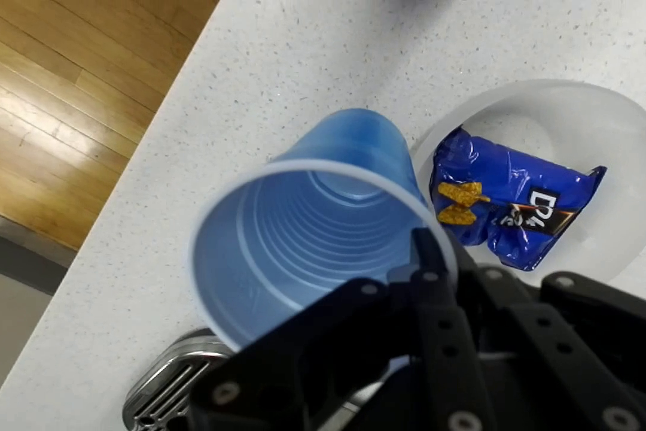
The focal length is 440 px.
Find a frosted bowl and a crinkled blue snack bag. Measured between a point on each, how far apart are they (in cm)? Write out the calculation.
Frosted bowl: pixel (639, 185), depth ~ 39.5 cm
Crinkled blue snack bag: pixel (513, 191), depth ~ 35.7 cm
Offset across the image ~ 12.7 cm
Depth offset = 39.5 - 35.7 = 3.8 cm
Distance = sqrt(offset across the image**2 + depth offset**2) = sqrt(12.7**2 + 3.8**2) = 13.3 cm
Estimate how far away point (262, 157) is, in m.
0.389
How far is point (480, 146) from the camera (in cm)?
35.3
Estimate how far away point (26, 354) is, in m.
0.495
